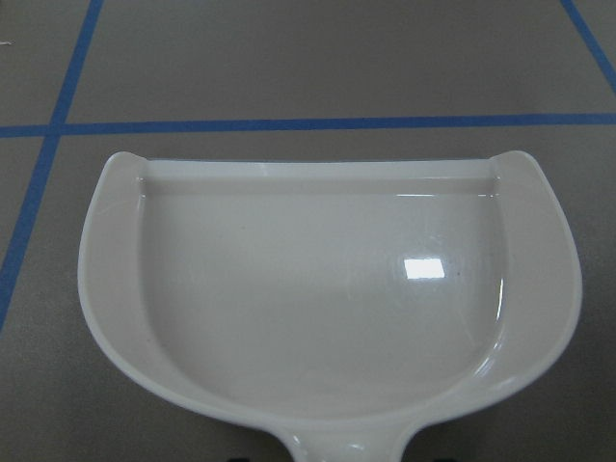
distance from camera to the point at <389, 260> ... 24.6 cm
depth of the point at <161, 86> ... 31.8 cm
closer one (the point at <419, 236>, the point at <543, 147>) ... the point at <419, 236>
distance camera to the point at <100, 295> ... 21.6 cm
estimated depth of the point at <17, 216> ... 26.0 cm
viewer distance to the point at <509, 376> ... 19.8 cm
